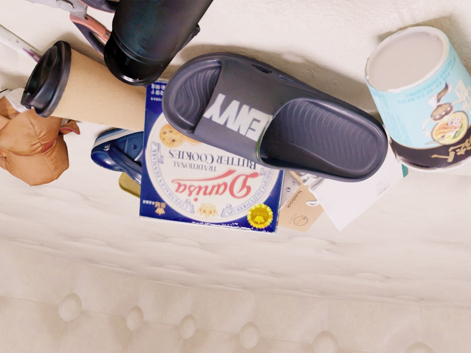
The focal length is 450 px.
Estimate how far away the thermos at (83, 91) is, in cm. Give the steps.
Opposite edges: (34, 66), (143, 128)
Real span across the view ≈ 15.6 cm
Span in pixels = √((143 - 34)² + (128 - 66)²) = 125 px
Distance from the camera = focal length · real span / span in pixels = 450 · 15.6 / 125 = 56.2 cm
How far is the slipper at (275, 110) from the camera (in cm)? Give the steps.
Opposite edges: (169, 80), (383, 161)
Real span across the view ≈ 25.2 cm
Span in pixels = √((383 - 169)² + (161 - 80)²) = 229 px
Distance from the camera = focal length · real span / span in pixels = 450 · 25.2 / 229 = 49.5 cm
